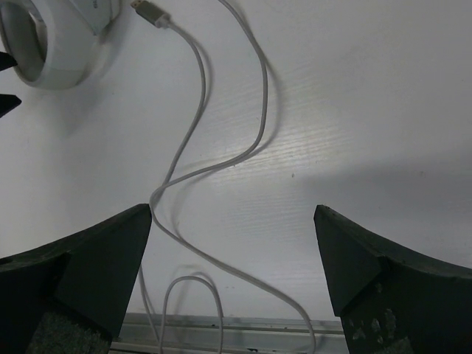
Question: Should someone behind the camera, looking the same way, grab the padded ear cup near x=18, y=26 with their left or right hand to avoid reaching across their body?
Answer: left

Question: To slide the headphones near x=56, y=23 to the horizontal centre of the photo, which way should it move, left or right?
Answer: right

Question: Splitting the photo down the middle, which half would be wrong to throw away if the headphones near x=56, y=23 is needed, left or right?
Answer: left

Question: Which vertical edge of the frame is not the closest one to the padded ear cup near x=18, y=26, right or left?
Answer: right

